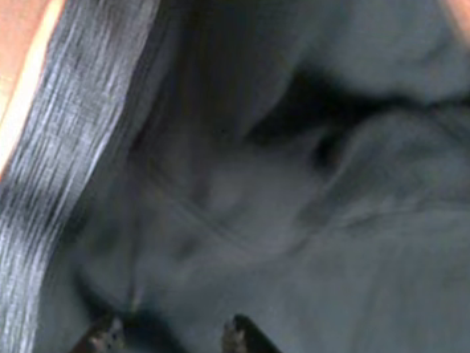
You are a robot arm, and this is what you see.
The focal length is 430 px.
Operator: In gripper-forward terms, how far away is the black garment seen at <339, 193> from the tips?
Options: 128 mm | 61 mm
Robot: 128 mm
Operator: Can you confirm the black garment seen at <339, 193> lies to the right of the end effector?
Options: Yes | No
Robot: Yes
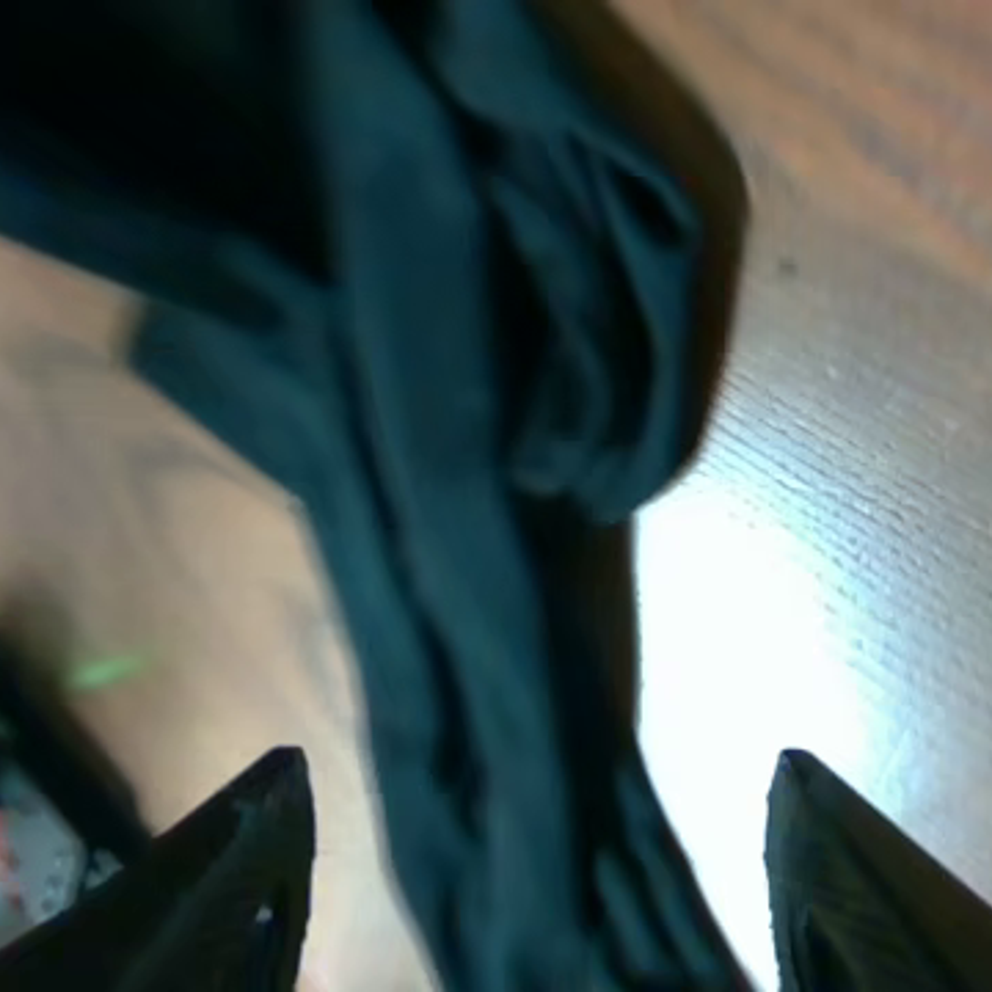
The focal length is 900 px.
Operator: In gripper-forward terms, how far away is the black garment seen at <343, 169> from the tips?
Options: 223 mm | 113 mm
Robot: 223 mm
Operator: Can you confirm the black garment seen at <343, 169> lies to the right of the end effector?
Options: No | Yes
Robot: No
